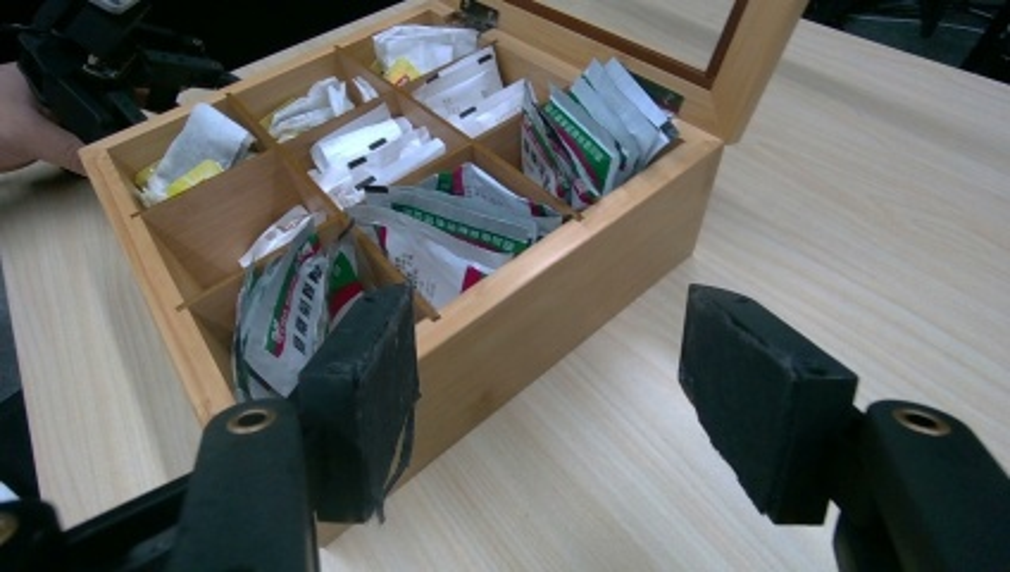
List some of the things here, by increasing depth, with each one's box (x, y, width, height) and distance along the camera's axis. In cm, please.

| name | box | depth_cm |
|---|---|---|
| silver green packet | [233, 224, 129, 176] | 19.2 |
| wooden compartment box | [83, 0, 722, 472] | 19.6 |
| silver green packet | [364, 186, 174, 69] | 20.7 |
| silver green packet | [348, 203, 164, 107] | 21.2 |
| silver green packet | [543, 86, 79, 109] | 22.2 |
| silver green packet | [419, 162, 143, 76] | 23.5 |
| white packet | [238, 205, 86, 64] | 24.2 |
| white packet | [357, 138, 88, 48] | 24.3 |
| white packet | [310, 117, 102, 55] | 26.7 |
| white packet | [448, 79, 78, 59] | 28.6 |
| white packet | [412, 45, 91, 62] | 29.0 |
| white packet | [422, 67, 81, 50] | 29.5 |
| white packet | [372, 24, 107, 50] | 31.1 |

